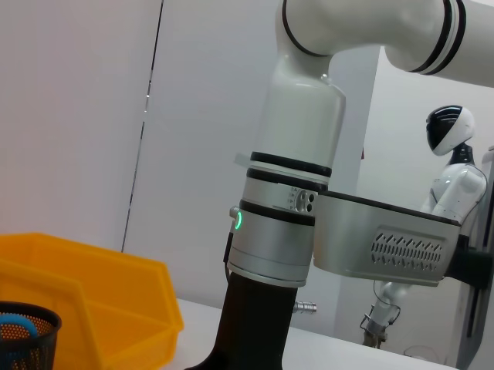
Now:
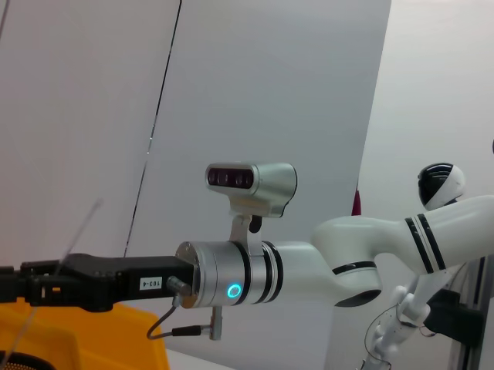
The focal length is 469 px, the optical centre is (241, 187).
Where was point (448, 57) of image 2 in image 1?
out of view
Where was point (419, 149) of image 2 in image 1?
[427, 93]
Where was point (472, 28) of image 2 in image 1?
out of view
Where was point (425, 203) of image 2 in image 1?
[434, 148]
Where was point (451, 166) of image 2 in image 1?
[460, 108]
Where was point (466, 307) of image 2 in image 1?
[476, 250]
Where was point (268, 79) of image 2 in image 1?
[270, 16]
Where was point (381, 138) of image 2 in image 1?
[388, 83]
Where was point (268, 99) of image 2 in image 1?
[271, 38]
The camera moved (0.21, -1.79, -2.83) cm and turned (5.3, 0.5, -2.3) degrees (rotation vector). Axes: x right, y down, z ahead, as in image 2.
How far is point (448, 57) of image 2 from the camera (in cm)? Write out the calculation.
In image 1: out of view, so can't triangulate
Estimated depth ≈ 237.8 cm
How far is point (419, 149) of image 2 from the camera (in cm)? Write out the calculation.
In image 1: (427, 93)
Lens distortion: small
Corrected for the turn = (427, 93) rotated by (-5.3, -0.5, 2.3) degrees = (423, 145)
Shift in x = 423 − 419 = 4 px, too small to triangulate
Estimated depth ≈ 233.7 cm
